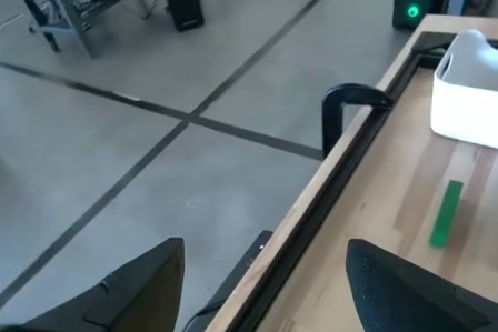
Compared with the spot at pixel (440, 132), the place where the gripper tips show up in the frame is lower.
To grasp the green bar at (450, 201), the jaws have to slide right.
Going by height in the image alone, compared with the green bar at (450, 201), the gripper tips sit lower.
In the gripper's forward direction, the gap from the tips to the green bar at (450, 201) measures 26.0 cm.
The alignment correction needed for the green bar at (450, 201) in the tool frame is 21.4 cm to the right and 8.2 cm down.
